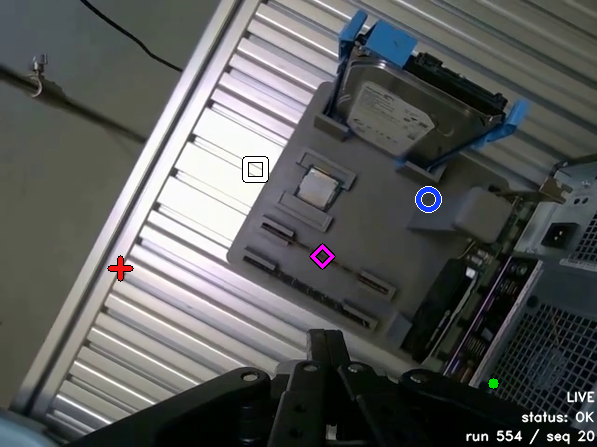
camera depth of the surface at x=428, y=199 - 35.8 cm
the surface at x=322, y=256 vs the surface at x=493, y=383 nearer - The surface at x=493, y=383
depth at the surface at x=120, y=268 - 37.6 cm
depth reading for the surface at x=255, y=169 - 37.3 cm
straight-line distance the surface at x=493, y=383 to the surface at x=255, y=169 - 28.4 cm
